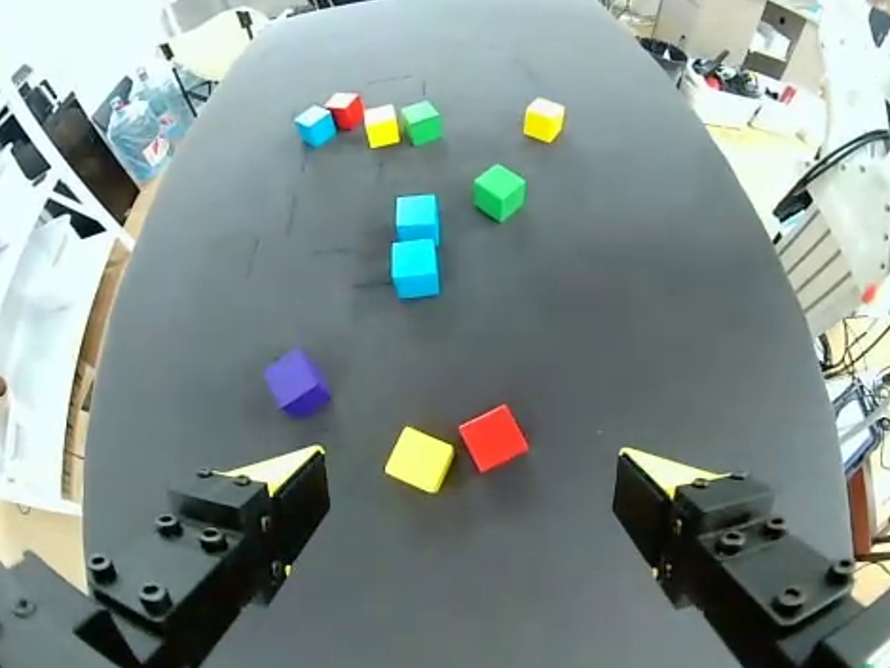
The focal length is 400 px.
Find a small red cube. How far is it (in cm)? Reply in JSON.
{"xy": [496, 441], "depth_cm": 21.7}
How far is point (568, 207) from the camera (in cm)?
33.0
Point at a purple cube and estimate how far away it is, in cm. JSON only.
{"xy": [293, 376], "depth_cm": 23.6}
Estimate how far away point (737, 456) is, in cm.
22.7
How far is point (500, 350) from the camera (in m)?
0.273
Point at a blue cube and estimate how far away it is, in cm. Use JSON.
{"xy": [416, 262], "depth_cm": 27.3}
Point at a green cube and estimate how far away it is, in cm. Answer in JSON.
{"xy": [500, 190], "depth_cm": 30.1}
